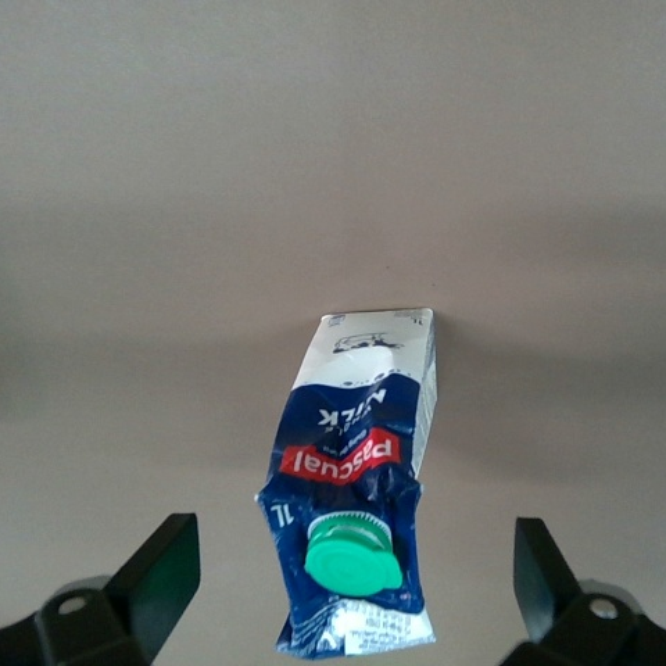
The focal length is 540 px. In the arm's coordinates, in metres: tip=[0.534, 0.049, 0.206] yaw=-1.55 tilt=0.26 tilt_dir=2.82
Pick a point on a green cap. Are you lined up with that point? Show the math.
Green cap: at (353, 561)
Spot straight below the gripper: (378, 449)
Error right in the picture ≈ -0.007 m
Error up in the picture ≈ -0.027 m
Picture right, in the arm's axes = (cos(yaw), sin(yaw)) = (cos(-1.55), sin(-1.55)) = (0.021, -1.000)
Picture up, in the arm's axes = (-sin(yaw), cos(yaw)) = (1.000, 0.021)
Move = error right × picture right + error up × picture up = -0.007 × (0.021, -1.000) + (-0.027) × (1.000, 0.021) = (-0.027, 0.006) m
New position = tip + move = (0.534, 0.049) + (-0.027, 0.006) = (0.507, 0.055) m
Distance to move = √((-0.027)² + 0.006²) = 0.028 m
Lined up (within 0.02 m)? 0.028 ≥ 0.02, so no
